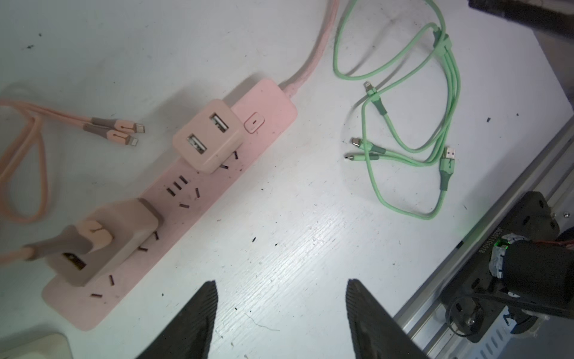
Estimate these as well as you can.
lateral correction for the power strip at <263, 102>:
left
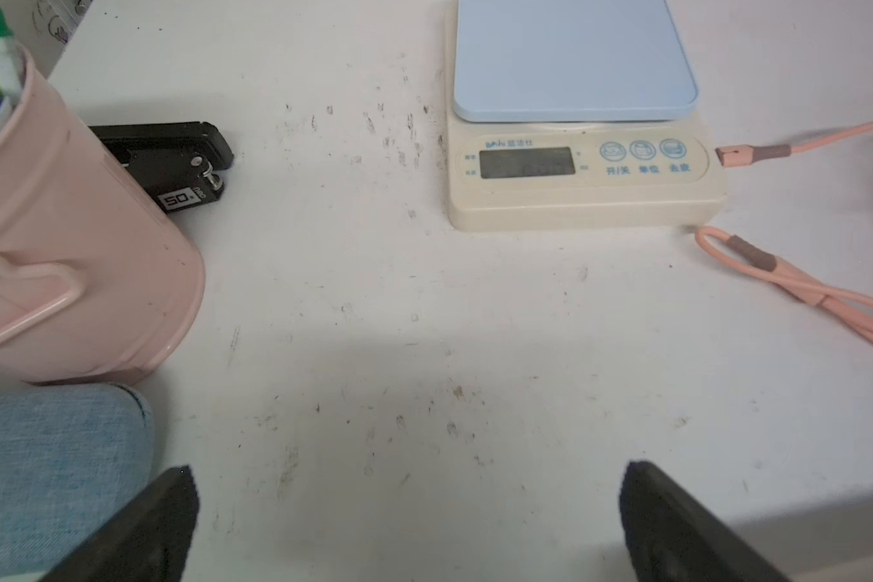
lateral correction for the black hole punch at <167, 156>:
left
